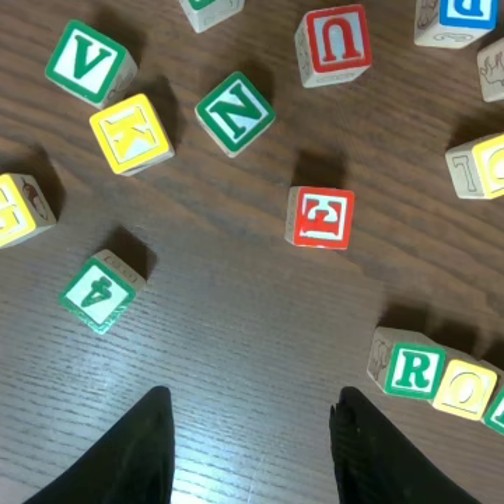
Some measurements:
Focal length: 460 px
the yellow-faced cube at pixel (126, 125) left-right relation to gripper: left
the small green-lettered wooden cube at pixel (98, 294) left-right relation to gripper: left
depth to the yellow-faced cube at pixel (126, 125) (cm): 22.0
jaw tips to the small green-lettered wooden cube at pixel (98, 294) forward along the approach axis (cm): 12.5
